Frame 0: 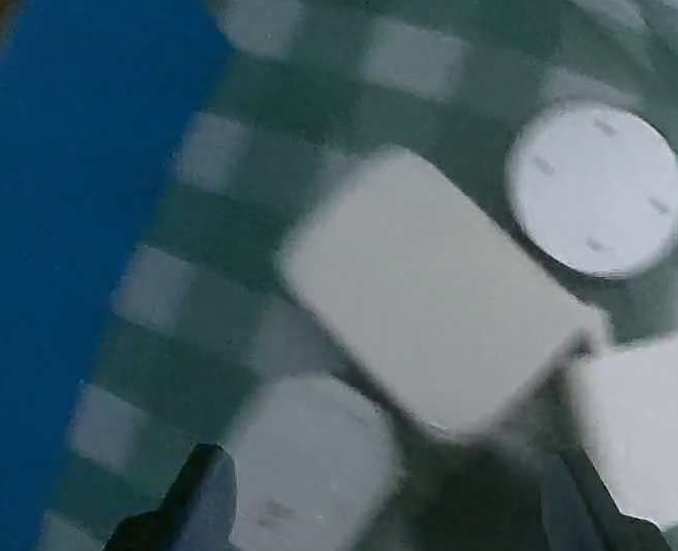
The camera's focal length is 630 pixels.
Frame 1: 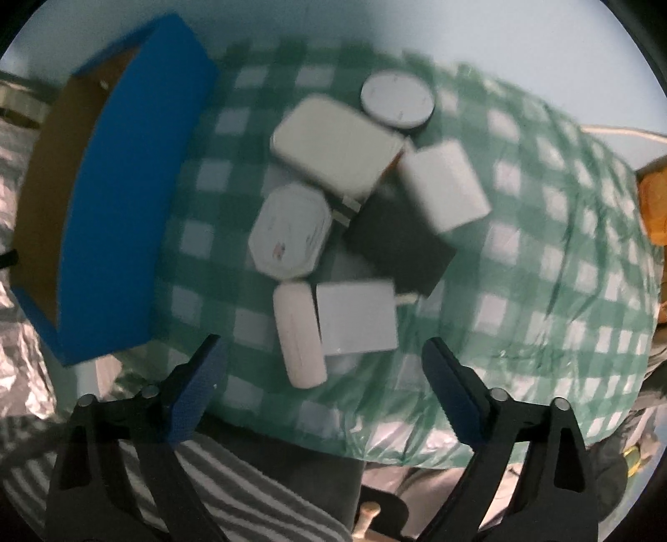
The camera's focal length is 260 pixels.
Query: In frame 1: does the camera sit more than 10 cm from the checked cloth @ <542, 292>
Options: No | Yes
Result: Yes
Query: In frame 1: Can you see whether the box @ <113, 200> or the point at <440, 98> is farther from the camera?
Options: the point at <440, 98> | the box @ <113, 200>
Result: the point at <440, 98>
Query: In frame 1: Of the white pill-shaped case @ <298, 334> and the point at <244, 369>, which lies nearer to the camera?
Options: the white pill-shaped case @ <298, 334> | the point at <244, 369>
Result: the white pill-shaped case @ <298, 334>
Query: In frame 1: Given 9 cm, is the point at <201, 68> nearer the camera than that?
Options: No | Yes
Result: No
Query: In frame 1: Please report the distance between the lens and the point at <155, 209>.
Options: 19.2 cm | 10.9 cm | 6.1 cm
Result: 19.2 cm
